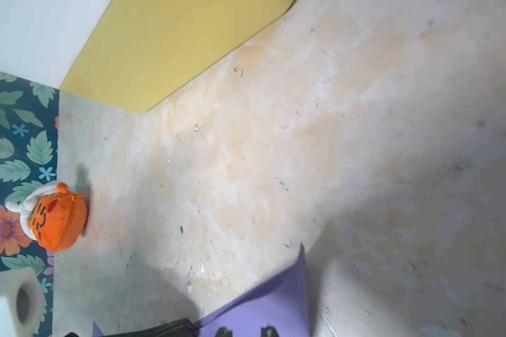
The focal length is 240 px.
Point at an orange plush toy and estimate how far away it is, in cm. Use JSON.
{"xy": [52, 212], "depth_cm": 34.0}
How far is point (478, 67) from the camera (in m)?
0.089
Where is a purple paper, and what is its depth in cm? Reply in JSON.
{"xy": [274, 306], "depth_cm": 14.2}
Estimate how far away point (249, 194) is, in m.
0.159
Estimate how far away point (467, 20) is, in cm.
9.1
